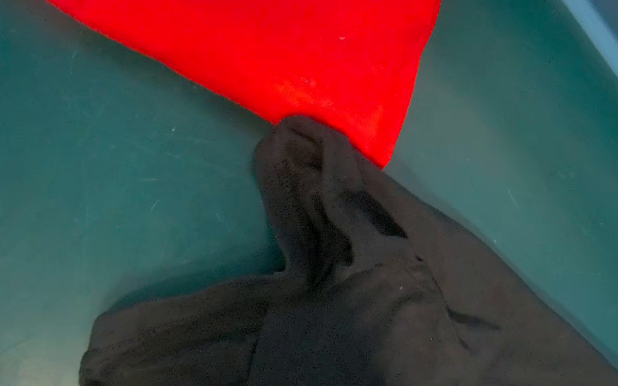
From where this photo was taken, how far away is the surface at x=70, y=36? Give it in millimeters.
199

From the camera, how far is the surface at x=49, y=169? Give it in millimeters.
189

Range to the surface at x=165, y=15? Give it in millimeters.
181

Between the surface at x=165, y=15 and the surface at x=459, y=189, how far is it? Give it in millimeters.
213

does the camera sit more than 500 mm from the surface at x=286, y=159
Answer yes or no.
no

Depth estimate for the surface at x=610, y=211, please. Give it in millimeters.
290

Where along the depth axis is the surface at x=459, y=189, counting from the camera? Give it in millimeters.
255

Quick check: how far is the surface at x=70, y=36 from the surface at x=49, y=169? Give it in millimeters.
71

